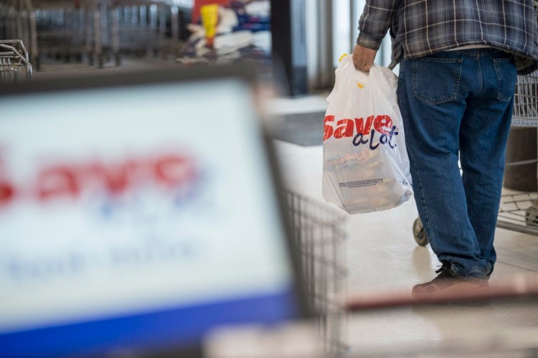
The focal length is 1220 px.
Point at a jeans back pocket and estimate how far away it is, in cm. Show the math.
Position in the image: (436, 79)
Edge pixels: (413, 91), (463, 62)
Apparent span = √((463 - 413)² + (91 - 62)²) = 58 px
True span ≈ 23.5 cm
Depth = focal length · true span / apparent span = 1220 · 23.5 / 58 = 494.3 cm
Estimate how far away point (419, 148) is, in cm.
511.0
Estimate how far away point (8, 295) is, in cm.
270.6
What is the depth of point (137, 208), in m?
2.72
